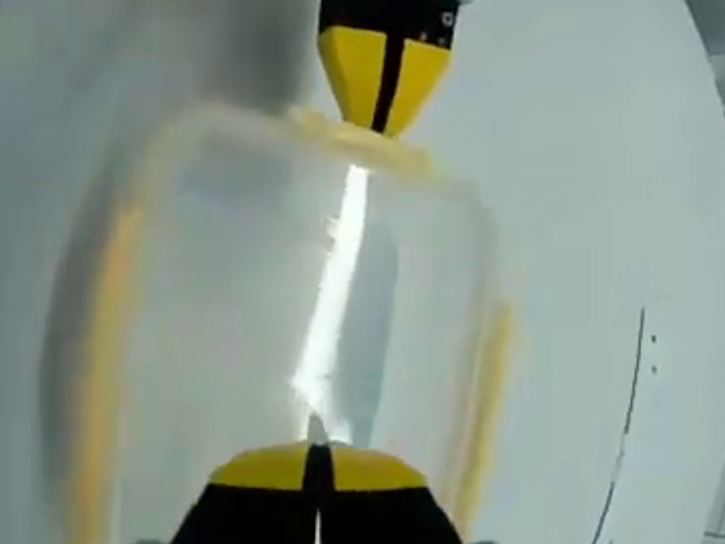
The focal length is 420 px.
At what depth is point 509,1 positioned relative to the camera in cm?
31.5

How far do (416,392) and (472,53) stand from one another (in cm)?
24.2

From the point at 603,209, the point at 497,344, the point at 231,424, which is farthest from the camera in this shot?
the point at 603,209

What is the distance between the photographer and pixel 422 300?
0.24 metres

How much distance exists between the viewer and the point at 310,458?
99 millimetres

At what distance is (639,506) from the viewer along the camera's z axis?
37.2 centimetres

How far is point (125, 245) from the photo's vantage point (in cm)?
17.1

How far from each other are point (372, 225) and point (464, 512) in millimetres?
198

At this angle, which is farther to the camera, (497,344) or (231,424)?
(497,344)

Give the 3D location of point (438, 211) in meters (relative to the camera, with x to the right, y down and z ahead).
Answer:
(0.046, -0.036, 0.249)

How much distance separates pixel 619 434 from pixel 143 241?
0.43 m

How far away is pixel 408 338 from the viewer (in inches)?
9.17

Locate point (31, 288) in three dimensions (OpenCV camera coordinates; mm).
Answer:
(-149, 9, 148)

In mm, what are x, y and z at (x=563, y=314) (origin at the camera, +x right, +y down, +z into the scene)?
(154, 33, 298)

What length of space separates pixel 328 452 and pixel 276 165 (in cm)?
14.9

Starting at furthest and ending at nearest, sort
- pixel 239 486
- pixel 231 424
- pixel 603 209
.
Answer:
pixel 603 209, pixel 231 424, pixel 239 486

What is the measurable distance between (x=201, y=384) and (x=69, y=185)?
0.374 ft

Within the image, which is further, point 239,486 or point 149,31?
point 149,31

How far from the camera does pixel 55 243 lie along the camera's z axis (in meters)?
0.15

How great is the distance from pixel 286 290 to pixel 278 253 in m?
0.02

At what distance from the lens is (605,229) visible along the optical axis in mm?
337

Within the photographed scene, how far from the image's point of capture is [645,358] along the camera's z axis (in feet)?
1.19

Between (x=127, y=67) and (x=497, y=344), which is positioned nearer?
(x=127, y=67)
